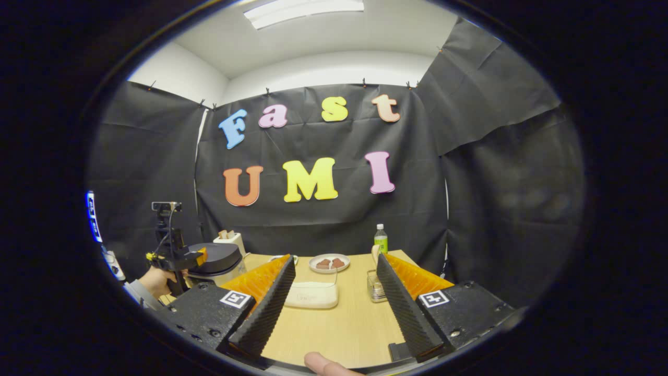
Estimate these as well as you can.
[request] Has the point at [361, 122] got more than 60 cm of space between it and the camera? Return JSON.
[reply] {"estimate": true}
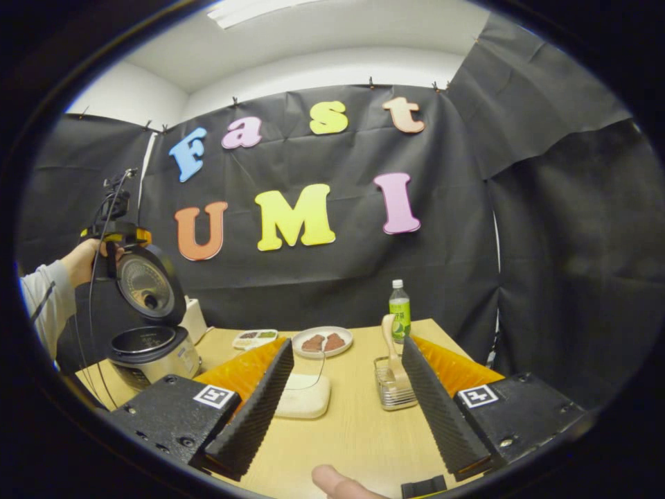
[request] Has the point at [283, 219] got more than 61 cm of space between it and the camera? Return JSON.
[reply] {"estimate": true}
